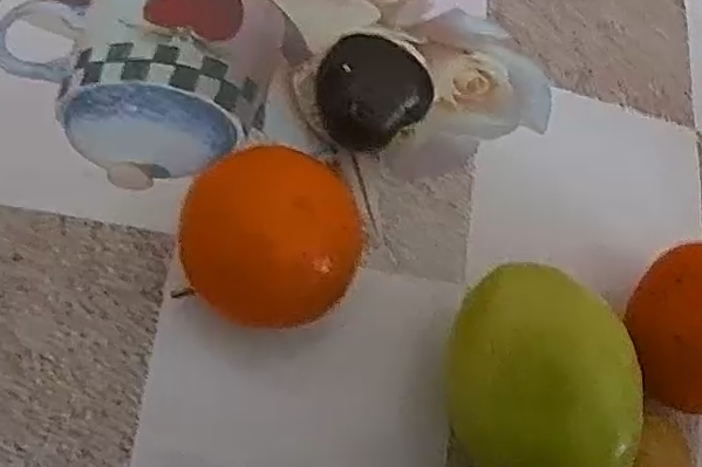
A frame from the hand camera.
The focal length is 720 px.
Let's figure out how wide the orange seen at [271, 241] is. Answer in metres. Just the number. 0.035
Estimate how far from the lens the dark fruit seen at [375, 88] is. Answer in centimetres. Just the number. 15.3
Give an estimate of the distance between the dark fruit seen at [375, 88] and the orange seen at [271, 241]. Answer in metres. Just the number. 0.047
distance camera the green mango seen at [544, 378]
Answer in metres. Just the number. 0.126
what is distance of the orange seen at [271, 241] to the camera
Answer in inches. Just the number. 5.1
